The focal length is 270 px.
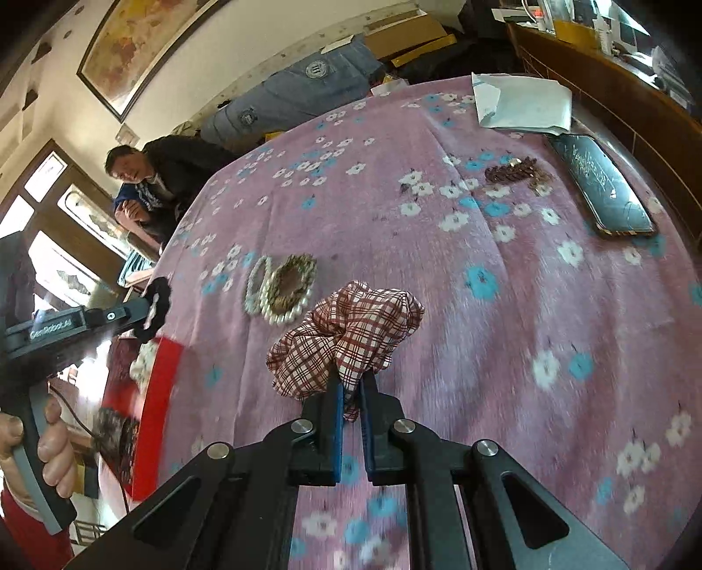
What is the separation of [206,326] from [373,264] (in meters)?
0.224

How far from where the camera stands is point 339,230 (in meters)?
0.279

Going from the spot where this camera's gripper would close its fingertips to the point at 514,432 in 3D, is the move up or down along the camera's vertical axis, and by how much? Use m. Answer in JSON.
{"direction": "down", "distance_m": 0.040}

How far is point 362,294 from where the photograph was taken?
0.134 meters

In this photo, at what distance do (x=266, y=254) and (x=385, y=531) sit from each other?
1.015 feet

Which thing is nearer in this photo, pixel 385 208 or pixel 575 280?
pixel 575 280

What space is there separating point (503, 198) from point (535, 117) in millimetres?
175

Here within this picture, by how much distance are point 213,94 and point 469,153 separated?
2225 millimetres

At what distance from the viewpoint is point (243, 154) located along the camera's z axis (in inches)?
60.25

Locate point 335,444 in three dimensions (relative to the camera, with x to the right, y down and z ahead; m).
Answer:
(-0.003, 0.042, 0.072)

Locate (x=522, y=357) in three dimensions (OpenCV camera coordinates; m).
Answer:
(0.111, 0.035, 0.142)

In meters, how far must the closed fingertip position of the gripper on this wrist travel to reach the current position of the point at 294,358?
0.029

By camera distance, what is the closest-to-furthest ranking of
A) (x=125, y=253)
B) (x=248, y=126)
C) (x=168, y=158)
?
1. (x=168, y=158)
2. (x=248, y=126)
3. (x=125, y=253)

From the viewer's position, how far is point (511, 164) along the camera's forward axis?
0.692 ft

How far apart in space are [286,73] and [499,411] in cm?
179.0

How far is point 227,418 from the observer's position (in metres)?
0.226

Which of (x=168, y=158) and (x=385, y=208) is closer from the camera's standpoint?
(x=385, y=208)

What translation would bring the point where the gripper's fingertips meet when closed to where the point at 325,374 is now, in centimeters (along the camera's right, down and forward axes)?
(-1.1, -0.1, 0.1)

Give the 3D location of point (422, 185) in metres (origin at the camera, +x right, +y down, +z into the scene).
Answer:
(0.080, -0.122, 0.257)

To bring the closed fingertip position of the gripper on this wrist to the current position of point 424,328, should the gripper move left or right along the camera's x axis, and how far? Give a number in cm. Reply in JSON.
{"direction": "right", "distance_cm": 5.4}

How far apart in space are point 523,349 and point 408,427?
0.117m

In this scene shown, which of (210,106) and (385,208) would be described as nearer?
(385,208)

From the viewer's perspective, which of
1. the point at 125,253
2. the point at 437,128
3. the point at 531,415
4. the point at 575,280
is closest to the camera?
the point at 531,415

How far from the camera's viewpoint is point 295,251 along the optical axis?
0.296 m

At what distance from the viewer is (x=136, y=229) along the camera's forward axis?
56.33 inches

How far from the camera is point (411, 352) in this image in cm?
18.2

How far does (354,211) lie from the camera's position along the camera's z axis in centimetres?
28.4
